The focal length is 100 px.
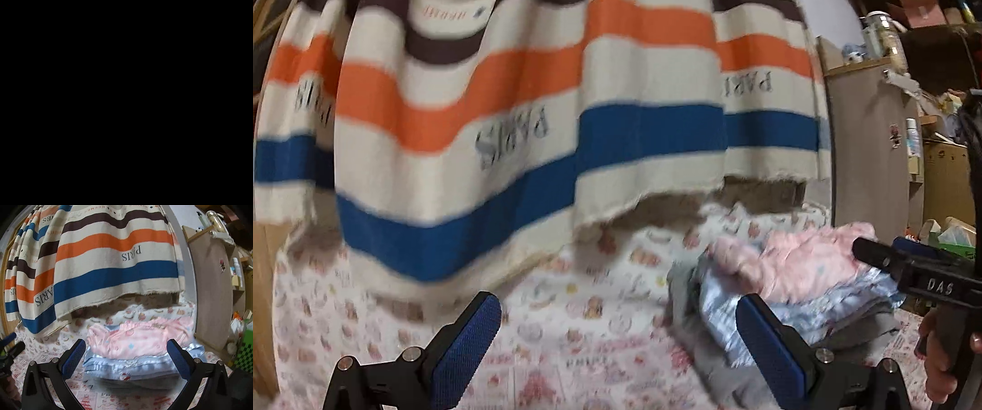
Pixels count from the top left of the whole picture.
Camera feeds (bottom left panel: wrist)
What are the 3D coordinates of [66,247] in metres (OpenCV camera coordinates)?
(-0.210, -0.222, 0.234)

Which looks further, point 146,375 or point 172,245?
point 172,245

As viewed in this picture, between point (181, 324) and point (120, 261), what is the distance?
12.42 inches

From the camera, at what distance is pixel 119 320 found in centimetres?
36.9

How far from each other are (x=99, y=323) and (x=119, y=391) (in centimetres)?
25.7

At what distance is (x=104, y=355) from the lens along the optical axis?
0.191 m

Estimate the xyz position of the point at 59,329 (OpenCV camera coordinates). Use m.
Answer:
(-0.294, 0.078, 0.349)

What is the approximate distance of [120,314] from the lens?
0.371 m

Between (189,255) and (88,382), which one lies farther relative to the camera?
(189,255)

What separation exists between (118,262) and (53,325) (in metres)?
0.378

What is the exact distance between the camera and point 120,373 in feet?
0.546

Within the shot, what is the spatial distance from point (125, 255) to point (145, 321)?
285mm

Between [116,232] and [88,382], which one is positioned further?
[116,232]

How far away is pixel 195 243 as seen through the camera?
275 millimetres

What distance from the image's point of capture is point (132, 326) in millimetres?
230

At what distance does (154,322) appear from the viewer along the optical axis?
8.99 inches

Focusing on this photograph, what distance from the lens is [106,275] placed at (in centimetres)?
28.6
